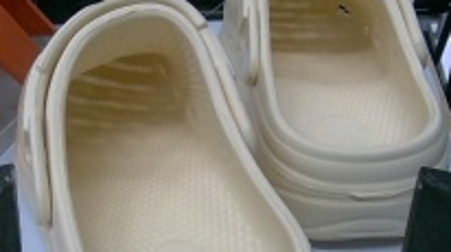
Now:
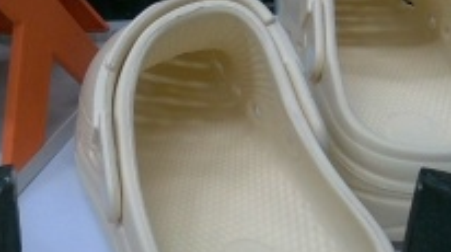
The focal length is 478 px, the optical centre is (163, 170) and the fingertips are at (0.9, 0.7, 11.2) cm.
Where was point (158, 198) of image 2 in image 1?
[94, 200]
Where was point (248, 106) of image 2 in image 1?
[187, 109]
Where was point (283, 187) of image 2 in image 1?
[215, 188]
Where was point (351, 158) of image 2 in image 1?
[281, 160]
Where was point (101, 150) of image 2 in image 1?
[31, 152]
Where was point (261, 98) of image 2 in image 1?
[197, 101]
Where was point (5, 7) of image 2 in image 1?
out of view
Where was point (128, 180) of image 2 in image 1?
[57, 183]
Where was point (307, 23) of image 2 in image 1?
[244, 28]
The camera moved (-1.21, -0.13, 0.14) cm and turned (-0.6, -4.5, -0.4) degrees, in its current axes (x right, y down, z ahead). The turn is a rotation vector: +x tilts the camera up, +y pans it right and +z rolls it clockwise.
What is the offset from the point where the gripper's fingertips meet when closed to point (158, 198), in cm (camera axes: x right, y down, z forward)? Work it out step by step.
Match in image 1: (94, 200)
Lens distortion: small
Without the rotation = (94, 200) rotated by (0.6, 4.5, 0.4) degrees = (132, 194)
Shift in x = 132 − 158 = -26 px
Pixels from centre = 132 − 163 = -31 px
Depth = (focal length × move right − pixels from centre × move ahead) ÷ shift = (478 × (-1.21) − (-31) × 0.14) ÷ (-26) = (-578.38 − (-4.34)) ÷ (-26) = -574.04 ÷ (-26) = 22.1 cm
Right of the camera = (x − centre x) × depth ÷ focal length = (158 − 163) × 22.1 ÷ 478 = -0.2 cm
Down from the camera = (y − centre y) × depth ÷ focal length = (198 − 170) × 22.1 ÷ 478 = 1.3 cm
Offset = (right, down, depth) − fingertips = (-0.2, 1.3, 22.1) − (0.9, 0.7, 11.2) = (-1.1, 0.6, 10.9) cm
Between the fingers? no
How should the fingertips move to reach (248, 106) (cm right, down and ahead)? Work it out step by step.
Match in image 1: (187, 109)
Lens distortion: small
Without the rotation = (187, 109) rotated by (0.6, 4.5, 0.4) degrees = (225, 104)
Shift in x = 225 − 248 = -23 px
Pixels from centre = 225 − 163 = 62 px
Depth = (focal length × move right − pixels from centre × move ahead) ÷ shift = (478 × (-1.21) − 62 × 0.14) ÷ (-23) = (-578.38 − 8.68) ÷ (-23) = -587.06 ÷ (-23) = 25.5 cm
Right of the camera = (x − centre x) × depth ÷ focal length = (248 − 163) × 25.5 ÷ 478 = 4.5 cm
Down from the camera = (y − centre y) × depth ÷ focal length = (106 − 170) × 25.5 ÷ 478 = -3.4 cm
Offset = (right, down, depth) − fingertips = (4.5, -3.4, 25.5) − (0.9, 0.7, 11.2) = (3.6, -4.1, 14.3) cm
Between the fingers? no
